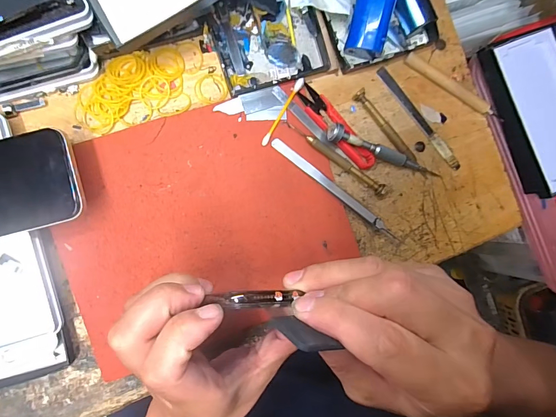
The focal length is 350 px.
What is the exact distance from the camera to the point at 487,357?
169 millimetres

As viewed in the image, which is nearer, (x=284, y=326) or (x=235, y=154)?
(x=284, y=326)

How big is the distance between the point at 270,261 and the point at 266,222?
37 mm

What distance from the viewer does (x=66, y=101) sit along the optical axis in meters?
0.30

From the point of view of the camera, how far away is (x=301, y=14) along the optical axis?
0.34 m

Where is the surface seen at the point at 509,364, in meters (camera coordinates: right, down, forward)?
(0.162, 0.111, 0.257)

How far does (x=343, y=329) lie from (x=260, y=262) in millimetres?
171

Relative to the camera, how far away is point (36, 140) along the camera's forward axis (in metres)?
0.25

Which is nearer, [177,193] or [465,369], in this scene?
[465,369]

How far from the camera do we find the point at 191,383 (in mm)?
173

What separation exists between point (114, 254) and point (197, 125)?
0.14 metres

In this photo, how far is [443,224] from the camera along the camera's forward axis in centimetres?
37.3

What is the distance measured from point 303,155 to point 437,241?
0.16 meters

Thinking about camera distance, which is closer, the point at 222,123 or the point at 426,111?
the point at 222,123

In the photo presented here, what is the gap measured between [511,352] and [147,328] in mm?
249

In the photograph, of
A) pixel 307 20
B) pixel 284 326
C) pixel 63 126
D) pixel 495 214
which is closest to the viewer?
pixel 284 326

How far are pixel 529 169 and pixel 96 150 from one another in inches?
17.36

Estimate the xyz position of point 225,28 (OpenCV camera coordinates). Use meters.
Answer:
(-0.049, -0.162, 0.323)

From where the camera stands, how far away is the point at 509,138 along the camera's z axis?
16.29 inches

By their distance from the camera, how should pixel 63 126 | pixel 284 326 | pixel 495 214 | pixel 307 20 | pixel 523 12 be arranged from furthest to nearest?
pixel 523 12 > pixel 495 214 > pixel 307 20 > pixel 63 126 > pixel 284 326

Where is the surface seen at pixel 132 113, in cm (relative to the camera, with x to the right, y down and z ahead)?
(-13.1, -8.5, 31.3)

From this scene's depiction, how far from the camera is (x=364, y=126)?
0.36m

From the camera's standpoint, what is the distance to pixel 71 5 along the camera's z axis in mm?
244
